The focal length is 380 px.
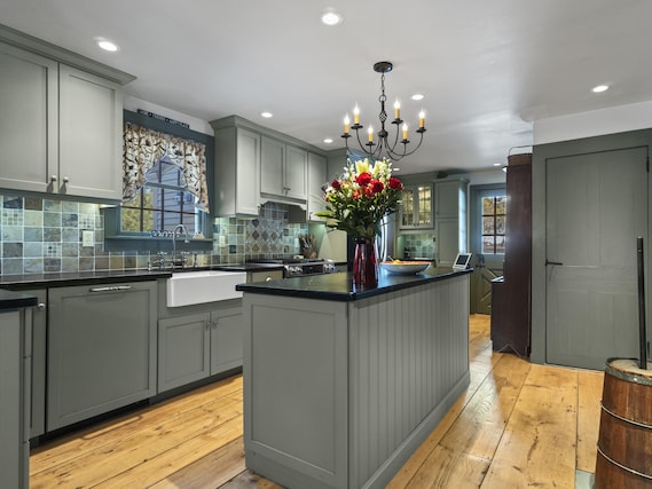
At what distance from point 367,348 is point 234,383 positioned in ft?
6.38

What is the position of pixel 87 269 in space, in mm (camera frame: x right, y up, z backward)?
(-1816, -192, -2948)

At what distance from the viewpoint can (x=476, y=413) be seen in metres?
2.52

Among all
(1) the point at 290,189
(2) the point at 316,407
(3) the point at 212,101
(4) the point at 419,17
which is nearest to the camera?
(2) the point at 316,407

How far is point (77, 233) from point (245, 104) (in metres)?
1.71

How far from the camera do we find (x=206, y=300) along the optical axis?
2997 mm

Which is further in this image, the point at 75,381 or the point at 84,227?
the point at 84,227

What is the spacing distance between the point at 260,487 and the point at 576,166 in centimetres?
365

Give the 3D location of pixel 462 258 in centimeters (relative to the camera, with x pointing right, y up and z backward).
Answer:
(161, -16, -440)

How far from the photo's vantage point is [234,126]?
3734 mm

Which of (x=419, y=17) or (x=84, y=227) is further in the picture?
(x=84, y=227)

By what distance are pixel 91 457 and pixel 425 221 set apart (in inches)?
218

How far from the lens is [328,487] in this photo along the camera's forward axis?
5.29 feet

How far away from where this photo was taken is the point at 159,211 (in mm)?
3538

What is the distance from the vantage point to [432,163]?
572cm

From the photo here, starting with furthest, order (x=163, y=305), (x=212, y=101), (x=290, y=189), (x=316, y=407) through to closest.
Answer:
(x=290, y=189), (x=212, y=101), (x=163, y=305), (x=316, y=407)

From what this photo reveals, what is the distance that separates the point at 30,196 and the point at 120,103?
90cm

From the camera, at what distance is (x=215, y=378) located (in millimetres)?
3255

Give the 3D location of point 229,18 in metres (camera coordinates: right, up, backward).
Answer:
(-0.54, 1.26, -2.13)

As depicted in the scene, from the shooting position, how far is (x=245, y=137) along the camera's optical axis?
384 cm

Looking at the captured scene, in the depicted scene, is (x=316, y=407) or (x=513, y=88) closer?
(x=316, y=407)

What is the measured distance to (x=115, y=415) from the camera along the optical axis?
2.58m

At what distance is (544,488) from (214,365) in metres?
2.38
